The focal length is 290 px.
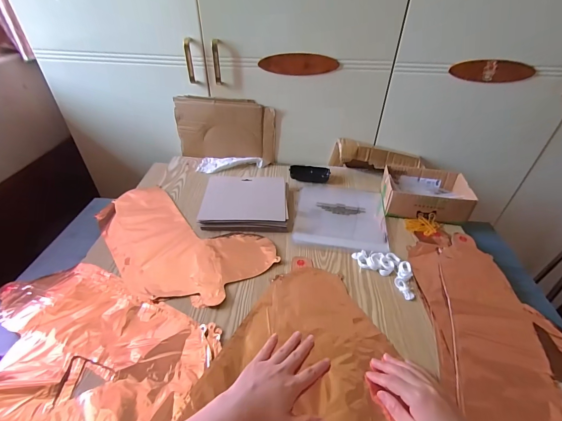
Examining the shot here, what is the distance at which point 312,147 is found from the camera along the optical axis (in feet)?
2.81

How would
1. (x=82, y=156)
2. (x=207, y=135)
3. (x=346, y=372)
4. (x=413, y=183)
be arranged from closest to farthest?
(x=346, y=372)
(x=413, y=183)
(x=207, y=135)
(x=82, y=156)

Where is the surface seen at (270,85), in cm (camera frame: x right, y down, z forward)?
(-2.8, -32.9, 75.6)

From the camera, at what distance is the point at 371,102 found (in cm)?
78.6

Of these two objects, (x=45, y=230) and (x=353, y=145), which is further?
(x=45, y=230)

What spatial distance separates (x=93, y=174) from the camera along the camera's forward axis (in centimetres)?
101.2

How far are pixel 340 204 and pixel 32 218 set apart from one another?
897mm

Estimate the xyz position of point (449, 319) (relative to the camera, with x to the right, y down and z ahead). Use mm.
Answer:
(281, 182, 487)

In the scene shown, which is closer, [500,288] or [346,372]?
[346,372]

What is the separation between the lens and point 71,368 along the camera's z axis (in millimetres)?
413

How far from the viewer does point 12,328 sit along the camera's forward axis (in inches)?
18.07

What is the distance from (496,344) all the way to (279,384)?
348mm

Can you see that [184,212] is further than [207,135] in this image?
No

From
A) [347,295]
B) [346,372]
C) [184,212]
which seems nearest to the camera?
[346,372]

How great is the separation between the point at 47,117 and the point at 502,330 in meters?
1.40

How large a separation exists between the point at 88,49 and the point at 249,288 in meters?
0.90

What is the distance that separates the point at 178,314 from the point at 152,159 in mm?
795

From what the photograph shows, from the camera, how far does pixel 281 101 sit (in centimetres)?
78.0

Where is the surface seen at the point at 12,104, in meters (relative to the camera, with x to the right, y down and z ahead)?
(-0.832, -0.328, 0.886)

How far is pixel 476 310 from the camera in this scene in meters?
0.50

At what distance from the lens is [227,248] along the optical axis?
0.60 meters

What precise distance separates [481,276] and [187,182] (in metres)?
0.71

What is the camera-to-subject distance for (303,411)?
38.0cm
